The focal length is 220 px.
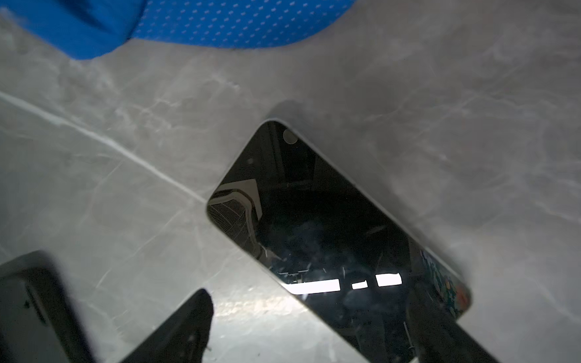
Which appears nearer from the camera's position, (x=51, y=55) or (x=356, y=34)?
(x=356, y=34)

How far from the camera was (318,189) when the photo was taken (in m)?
0.125

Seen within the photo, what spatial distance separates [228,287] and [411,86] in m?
0.154

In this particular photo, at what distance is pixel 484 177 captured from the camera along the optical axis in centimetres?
11.0

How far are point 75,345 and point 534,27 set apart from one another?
330 mm

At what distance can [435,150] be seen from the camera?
112 millimetres

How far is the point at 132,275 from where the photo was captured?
6.26 inches

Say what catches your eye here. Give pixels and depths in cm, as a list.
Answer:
- phone [318, 239]: 13.0 cm

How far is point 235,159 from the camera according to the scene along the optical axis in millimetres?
132

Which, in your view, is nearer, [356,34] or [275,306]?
[356,34]

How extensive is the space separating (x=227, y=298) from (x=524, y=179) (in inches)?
7.12

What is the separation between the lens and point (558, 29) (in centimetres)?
9.4

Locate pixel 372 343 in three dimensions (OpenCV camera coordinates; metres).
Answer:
(0.050, 0.091, 0.133)

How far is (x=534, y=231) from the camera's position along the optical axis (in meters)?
0.109

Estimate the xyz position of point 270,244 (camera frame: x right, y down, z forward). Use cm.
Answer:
(-1.1, 3.6, 13.6)

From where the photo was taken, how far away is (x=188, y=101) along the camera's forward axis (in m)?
0.133

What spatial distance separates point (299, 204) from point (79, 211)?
14.9cm
